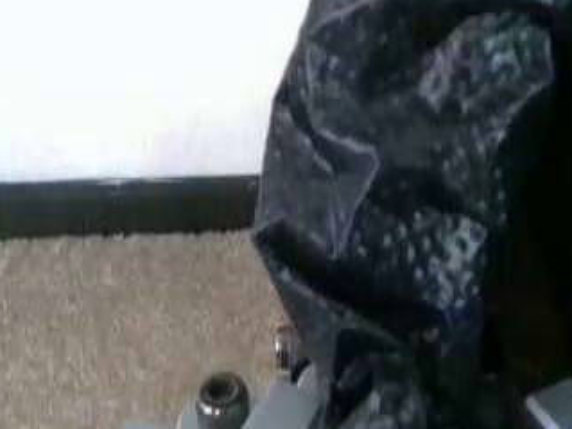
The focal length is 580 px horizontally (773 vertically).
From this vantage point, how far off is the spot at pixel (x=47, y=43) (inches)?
14.6 in
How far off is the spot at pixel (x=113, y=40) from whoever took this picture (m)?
0.377 m
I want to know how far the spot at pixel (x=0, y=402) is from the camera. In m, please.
0.436 m
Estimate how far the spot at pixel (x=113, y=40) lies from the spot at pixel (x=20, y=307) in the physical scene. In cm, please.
19.3 cm
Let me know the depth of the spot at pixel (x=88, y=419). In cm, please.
44.0 cm
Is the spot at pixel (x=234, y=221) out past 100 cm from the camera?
no
